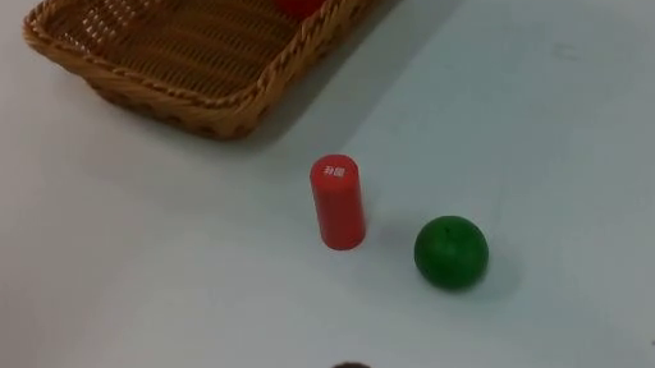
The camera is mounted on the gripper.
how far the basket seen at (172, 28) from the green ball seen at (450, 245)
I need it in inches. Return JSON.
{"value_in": 12.7}
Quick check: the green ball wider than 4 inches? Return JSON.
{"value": false}
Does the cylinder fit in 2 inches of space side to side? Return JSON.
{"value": true}
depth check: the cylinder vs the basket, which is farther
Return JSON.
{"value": "basket"}
